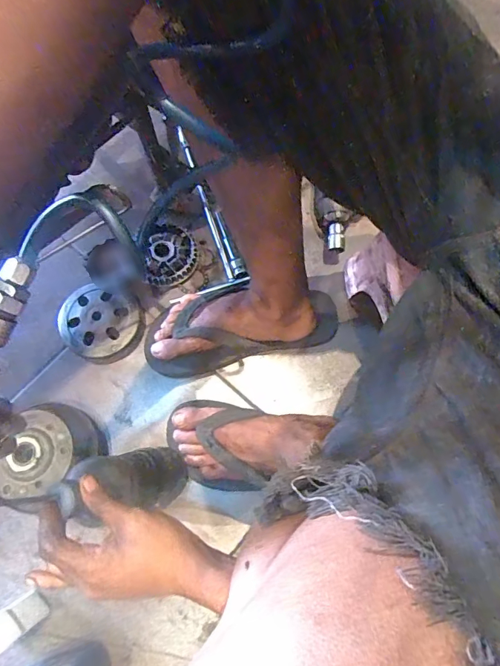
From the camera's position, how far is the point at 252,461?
1.721 feet

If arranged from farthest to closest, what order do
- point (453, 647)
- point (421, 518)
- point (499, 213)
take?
point (499, 213) > point (421, 518) > point (453, 647)

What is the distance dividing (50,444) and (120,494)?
0.174 meters

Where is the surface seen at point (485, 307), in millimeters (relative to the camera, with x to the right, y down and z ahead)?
(164, -18, 296)

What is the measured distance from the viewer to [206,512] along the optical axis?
0.573 m

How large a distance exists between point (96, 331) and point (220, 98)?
1.316 feet

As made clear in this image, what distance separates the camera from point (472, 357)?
0.283 meters

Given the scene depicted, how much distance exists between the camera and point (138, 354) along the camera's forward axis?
63.6 cm

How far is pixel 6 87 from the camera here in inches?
5.87

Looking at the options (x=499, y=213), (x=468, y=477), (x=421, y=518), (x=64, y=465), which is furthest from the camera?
(x=64, y=465)

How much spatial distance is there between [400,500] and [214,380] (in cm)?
46.4

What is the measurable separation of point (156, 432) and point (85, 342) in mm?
163

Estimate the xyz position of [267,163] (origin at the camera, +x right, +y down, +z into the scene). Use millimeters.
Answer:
(15, -145, 363)

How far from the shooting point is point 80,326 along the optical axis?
61.2 centimetres

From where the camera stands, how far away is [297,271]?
49.1 centimetres

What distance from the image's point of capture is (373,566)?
14.4 centimetres

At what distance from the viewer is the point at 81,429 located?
59.7 cm

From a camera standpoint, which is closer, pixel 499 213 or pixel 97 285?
pixel 499 213

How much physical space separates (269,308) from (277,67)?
283 millimetres

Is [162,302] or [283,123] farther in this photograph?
[162,302]

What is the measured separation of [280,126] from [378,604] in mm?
323

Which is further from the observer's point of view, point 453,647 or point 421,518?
point 421,518

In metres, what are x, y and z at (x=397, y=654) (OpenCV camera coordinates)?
(0.042, 0.092, 0.121)
